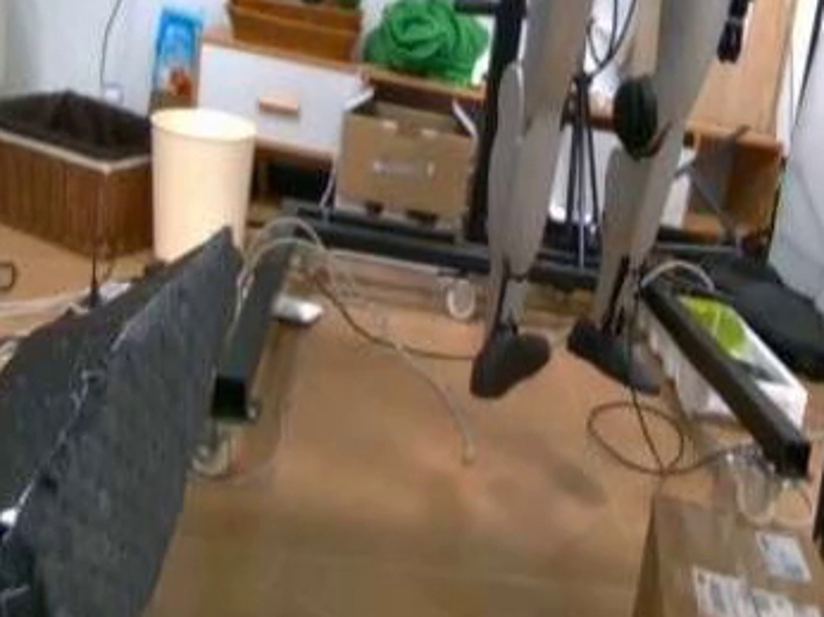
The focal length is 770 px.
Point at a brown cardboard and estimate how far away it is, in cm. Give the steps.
Location: (406, 160)
Endpoints: (342, 148), (471, 170)
Size in the image = sqrt((471 - 342)^2 + (170 - 148)^2) = 131 px
Real size: about 36.3 cm
Depth = focal length * real size / size in the image = 770 * 36.3 / 131 = 213.4 cm
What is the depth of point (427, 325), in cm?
194.1
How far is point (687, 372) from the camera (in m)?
1.784
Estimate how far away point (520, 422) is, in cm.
161.7
